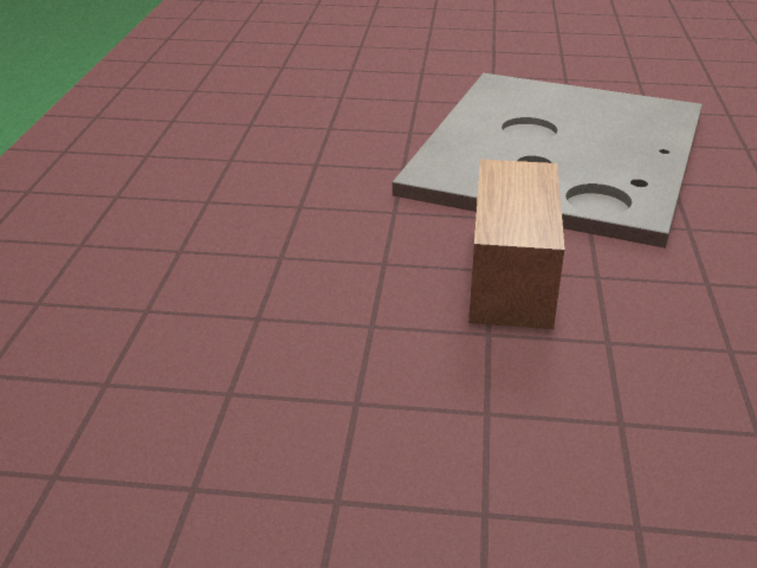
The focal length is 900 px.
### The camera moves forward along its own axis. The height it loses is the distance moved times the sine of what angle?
34 degrees.

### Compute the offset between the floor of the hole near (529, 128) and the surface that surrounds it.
0.5 centimetres.

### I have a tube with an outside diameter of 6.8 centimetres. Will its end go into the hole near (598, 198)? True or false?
False.

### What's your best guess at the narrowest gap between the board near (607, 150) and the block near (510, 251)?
1.2 centimetres.

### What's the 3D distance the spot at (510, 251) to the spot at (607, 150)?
20.8 centimetres.

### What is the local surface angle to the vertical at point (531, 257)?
0 degrees.

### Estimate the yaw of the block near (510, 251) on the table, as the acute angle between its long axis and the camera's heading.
7 degrees.

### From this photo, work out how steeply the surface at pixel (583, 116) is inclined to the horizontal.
0 degrees.

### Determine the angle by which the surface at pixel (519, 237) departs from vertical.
90 degrees.

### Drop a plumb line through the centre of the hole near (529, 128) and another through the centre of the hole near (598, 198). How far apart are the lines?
10.8 centimetres.

